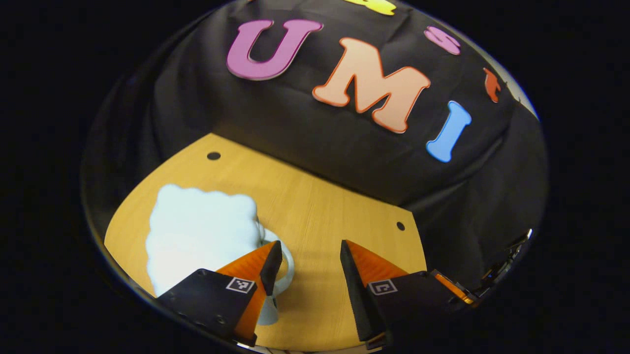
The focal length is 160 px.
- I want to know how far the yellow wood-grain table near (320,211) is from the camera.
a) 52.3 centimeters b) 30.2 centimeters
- a)
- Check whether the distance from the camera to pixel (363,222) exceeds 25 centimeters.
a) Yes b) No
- a)
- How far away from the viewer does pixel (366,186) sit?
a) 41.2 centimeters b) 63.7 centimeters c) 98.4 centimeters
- b)
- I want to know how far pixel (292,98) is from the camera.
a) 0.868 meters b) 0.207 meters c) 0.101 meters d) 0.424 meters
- d)
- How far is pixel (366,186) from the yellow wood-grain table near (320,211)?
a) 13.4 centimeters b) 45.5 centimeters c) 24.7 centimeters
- c)
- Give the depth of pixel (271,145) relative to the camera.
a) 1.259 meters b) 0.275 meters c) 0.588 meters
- c)
